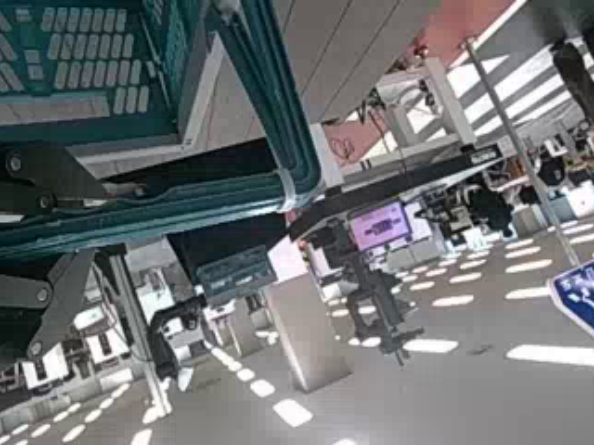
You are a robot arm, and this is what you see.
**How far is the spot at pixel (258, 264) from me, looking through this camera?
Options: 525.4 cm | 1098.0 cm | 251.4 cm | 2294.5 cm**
251.4 cm

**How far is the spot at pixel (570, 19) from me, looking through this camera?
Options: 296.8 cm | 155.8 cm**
296.8 cm

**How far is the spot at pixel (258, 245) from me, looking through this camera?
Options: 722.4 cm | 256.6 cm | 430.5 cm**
256.6 cm

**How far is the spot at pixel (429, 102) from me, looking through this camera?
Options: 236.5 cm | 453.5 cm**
236.5 cm

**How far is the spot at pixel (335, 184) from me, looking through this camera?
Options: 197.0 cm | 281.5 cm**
197.0 cm

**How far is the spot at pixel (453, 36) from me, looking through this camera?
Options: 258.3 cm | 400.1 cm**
258.3 cm

